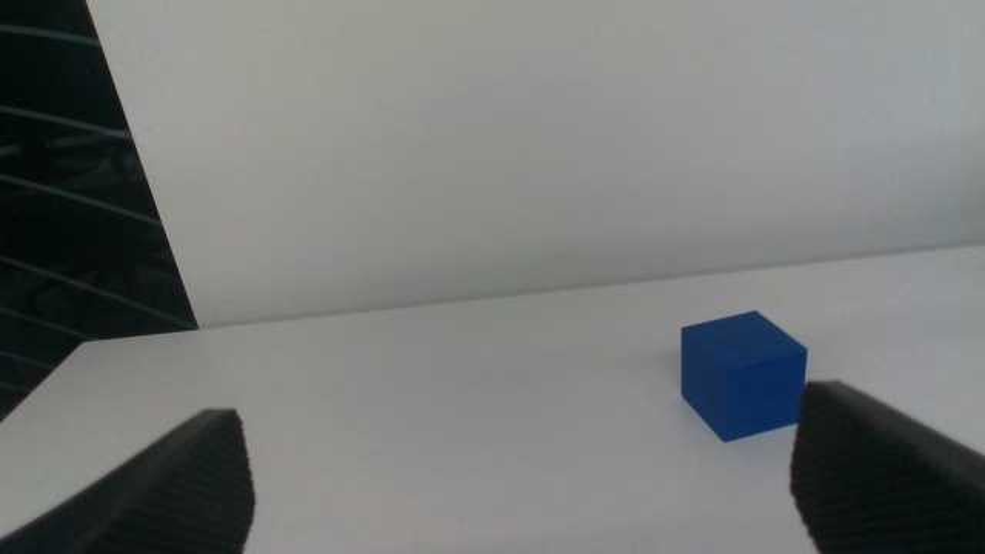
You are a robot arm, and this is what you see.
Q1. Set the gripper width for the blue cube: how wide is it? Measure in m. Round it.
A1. 0.08

